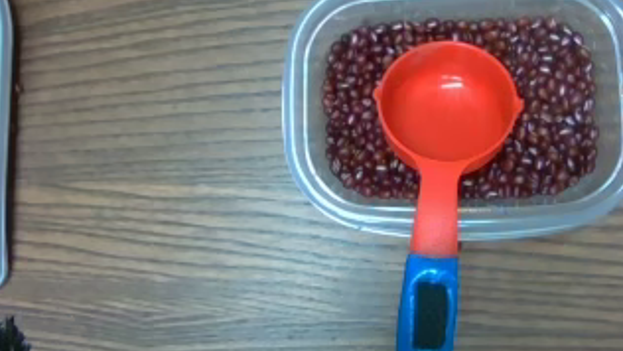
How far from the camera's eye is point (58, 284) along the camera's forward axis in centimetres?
38.6

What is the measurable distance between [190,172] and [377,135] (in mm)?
120

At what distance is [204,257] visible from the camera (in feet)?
1.22

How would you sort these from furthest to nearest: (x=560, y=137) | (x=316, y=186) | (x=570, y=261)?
(x=570, y=261) > (x=560, y=137) > (x=316, y=186)

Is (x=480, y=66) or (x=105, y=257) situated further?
(x=105, y=257)

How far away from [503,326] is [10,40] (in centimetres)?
32.8

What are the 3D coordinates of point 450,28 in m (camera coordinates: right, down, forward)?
(0.070, -0.074, 0.317)

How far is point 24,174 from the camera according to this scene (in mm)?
392

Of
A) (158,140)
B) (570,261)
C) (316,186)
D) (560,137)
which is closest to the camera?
(316,186)

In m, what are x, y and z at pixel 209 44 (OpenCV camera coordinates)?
(-0.060, -0.078, 0.377)

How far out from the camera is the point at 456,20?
1.035ft

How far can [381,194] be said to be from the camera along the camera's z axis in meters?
0.32

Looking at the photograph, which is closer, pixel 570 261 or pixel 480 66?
pixel 480 66

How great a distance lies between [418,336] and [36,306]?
241 millimetres

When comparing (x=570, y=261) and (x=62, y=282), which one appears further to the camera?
(x=62, y=282)

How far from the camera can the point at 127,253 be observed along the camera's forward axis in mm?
380

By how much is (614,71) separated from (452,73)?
0.07 meters

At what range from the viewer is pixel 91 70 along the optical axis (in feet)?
1.27

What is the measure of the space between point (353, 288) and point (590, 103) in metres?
0.16

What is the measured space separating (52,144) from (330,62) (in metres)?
0.18

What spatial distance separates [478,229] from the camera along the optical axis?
0.28m

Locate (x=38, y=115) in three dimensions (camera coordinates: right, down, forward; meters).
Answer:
(-0.165, -0.037, 0.393)

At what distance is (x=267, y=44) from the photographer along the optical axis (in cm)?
37.2
